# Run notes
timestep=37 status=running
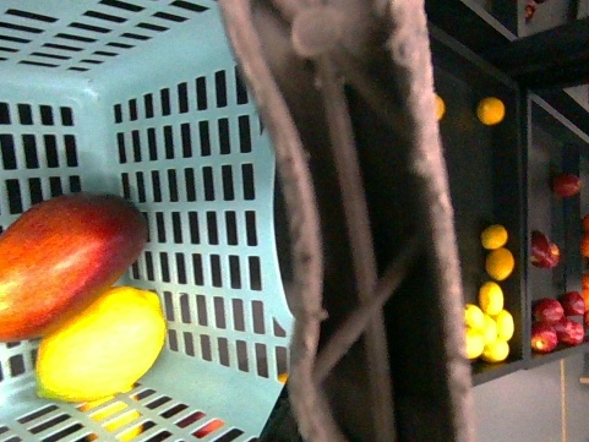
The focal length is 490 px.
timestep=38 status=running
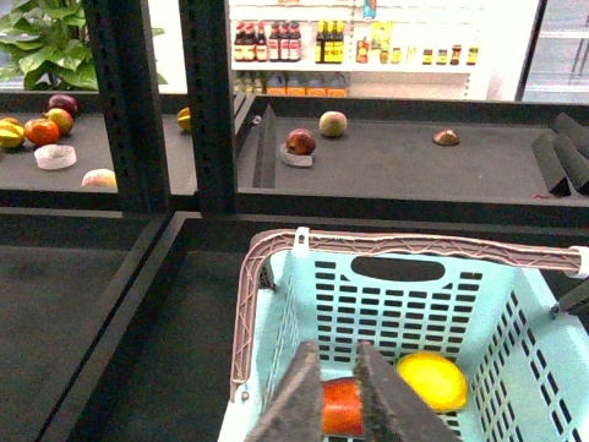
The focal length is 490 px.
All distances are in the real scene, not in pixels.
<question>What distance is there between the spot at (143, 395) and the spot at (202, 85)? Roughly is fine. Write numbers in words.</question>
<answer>forty-nine centimetres</answer>
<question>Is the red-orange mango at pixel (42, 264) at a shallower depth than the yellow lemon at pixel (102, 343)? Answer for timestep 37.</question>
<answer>yes</answer>
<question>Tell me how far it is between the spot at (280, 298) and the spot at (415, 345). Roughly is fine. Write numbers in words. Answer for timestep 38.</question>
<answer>twenty-one centimetres</answer>
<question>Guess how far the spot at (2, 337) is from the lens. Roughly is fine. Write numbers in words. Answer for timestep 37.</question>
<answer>twenty-five centimetres</answer>
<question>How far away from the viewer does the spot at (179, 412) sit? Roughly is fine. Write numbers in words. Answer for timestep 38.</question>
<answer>fifty-eight centimetres</answer>
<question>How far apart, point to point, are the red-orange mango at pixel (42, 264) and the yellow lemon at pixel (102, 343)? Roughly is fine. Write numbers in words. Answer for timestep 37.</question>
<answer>seven centimetres</answer>
